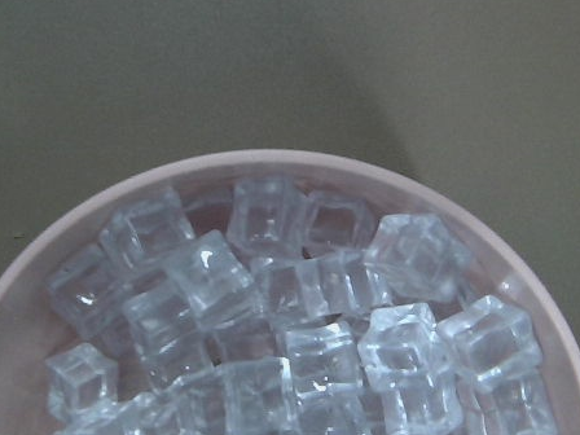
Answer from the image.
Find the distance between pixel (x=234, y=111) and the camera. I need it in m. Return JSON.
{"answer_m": 0.263}
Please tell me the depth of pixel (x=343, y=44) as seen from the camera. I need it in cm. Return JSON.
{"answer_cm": 26.1}
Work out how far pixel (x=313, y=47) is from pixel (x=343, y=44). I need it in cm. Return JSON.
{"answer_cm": 1.3}
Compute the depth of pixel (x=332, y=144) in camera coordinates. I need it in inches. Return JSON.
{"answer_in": 10.5}
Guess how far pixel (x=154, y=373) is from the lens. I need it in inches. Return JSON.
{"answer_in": 8.5}
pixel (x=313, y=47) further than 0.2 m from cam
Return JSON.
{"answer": true}
